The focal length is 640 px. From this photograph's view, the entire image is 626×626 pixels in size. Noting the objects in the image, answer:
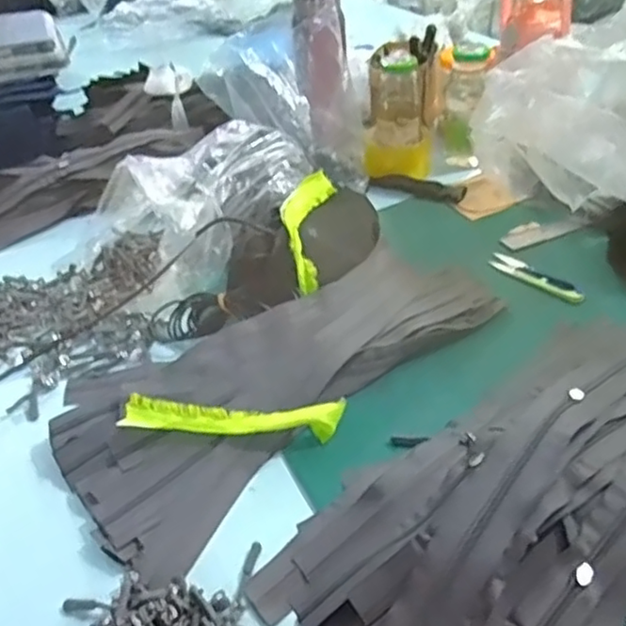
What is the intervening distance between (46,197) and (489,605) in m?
0.771

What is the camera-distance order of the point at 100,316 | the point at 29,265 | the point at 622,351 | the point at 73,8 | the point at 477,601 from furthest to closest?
the point at 73,8
the point at 29,265
the point at 100,316
the point at 622,351
the point at 477,601

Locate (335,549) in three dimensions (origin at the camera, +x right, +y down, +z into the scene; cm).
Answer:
(1.6, 17.2, 46.3)

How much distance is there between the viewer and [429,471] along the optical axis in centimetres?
49.3

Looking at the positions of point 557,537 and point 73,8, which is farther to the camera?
point 73,8

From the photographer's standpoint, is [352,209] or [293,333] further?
[352,209]

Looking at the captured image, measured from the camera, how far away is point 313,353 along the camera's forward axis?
22.96 inches

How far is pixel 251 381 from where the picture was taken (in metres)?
0.572

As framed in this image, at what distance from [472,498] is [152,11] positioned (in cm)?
152.5

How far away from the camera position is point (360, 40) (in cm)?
128.1

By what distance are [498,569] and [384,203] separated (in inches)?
22.16

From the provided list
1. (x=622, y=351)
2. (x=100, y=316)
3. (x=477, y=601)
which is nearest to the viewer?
(x=477, y=601)

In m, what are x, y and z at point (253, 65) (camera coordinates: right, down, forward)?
(-0.079, -0.329, 0.848)

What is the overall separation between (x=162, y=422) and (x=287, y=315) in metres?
0.151

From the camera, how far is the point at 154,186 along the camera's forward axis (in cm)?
71.9

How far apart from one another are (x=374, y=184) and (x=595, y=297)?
0.352 meters

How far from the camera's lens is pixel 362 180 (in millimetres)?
897

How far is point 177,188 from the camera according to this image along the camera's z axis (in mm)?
720

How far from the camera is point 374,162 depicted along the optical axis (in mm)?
928

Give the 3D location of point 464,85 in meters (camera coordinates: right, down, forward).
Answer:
(0.214, -0.322, 0.901)

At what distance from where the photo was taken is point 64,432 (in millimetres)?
553

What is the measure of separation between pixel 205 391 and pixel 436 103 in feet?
2.209
